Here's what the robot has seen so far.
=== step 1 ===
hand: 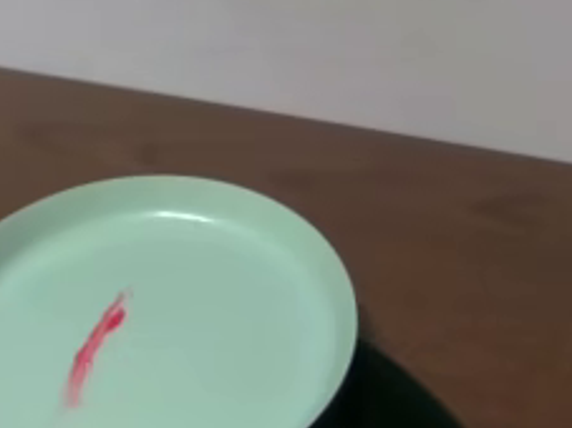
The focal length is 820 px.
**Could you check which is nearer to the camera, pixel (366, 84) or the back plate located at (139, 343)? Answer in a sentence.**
The nearer to the camera, of pixel (366, 84) and the back plate located at (139, 343), is the back plate located at (139, 343).

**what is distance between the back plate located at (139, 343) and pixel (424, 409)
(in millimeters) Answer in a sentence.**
A string stretched from the back plate located at (139, 343) to pixel (424, 409) would measure 123 mm.

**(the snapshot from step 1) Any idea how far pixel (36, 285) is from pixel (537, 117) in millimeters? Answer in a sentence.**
Pixel (36, 285) and pixel (537, 117) are 361 mm apart.

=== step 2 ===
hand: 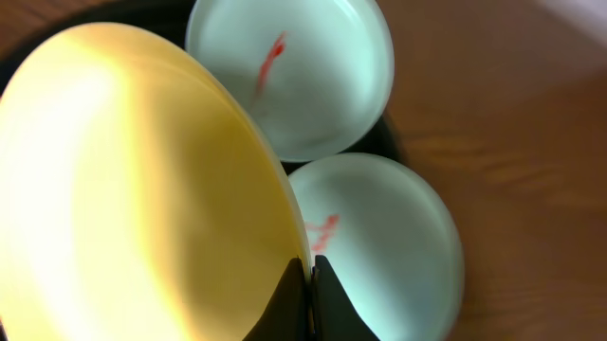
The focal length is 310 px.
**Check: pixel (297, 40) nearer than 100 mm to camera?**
no

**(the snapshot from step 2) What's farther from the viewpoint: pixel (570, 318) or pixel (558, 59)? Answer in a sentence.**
In terms of distance to the camera, between pixel (570, 318) and pixel (558, 59) the larger belongs to pixel (558, 59).

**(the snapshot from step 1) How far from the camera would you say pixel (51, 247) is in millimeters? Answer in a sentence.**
The depth at pixel (51, 247) is 384 mm.

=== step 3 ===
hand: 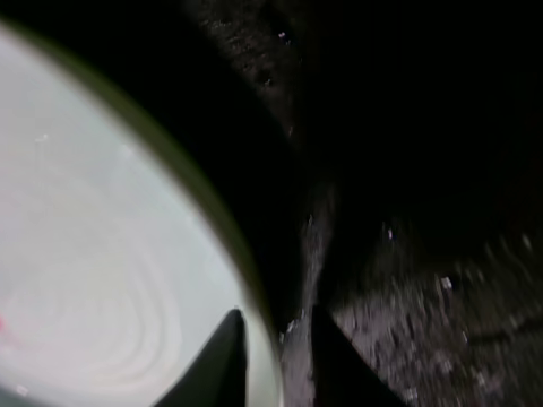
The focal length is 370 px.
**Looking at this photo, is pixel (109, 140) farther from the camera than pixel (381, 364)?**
no

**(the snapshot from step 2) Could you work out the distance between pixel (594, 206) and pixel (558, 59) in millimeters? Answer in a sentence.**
A straight line from pixel (594, 206) to pixel (558, 59) would be 239 mm long.

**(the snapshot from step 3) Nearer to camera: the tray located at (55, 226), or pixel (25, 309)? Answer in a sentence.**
Of pixel (25, 309) and the tray located at (55, 226), the one nearer the lens is the tray located at (55, 226).

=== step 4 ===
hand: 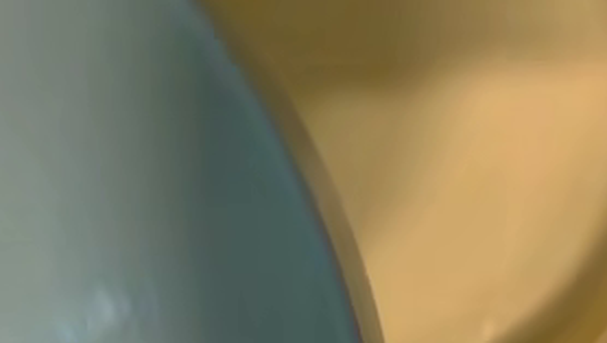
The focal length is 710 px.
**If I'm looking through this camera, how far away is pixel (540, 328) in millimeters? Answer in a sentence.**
The distance between the lens and pixel (540, 328) is 196 mm.

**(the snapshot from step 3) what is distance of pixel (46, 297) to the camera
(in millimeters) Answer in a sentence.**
Relative to the camera, pixel (46, 297) sits at a depth of 117 mm.

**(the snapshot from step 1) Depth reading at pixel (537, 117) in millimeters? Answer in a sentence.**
The depth at pixel (537, 117) is 566 mm.

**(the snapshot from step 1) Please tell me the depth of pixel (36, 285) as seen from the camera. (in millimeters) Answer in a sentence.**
The distance between the lens and pixel (36, 285) is 371 mm.

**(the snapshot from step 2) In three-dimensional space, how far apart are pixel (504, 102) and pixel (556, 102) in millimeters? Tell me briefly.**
Straight-line distance, pixel (504, 102) to pixel (556, 102): 121 mm.

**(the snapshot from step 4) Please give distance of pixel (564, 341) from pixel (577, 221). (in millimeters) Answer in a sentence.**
From pixel (564, 341) to pixel (577, 221) it is 34 mm.

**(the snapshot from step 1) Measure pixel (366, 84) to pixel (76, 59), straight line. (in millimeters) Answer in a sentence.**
The distance separating pixel (366, 84) and pixel (76, 59) is roughly 232 mm.

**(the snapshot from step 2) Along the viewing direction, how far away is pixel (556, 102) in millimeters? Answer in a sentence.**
The estimated depth of pixel (556, 102) from the camera is 473 mm.

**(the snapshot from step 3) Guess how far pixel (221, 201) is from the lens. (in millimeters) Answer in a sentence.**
The range from the camera to pixel (221, 201) is 86 mm.

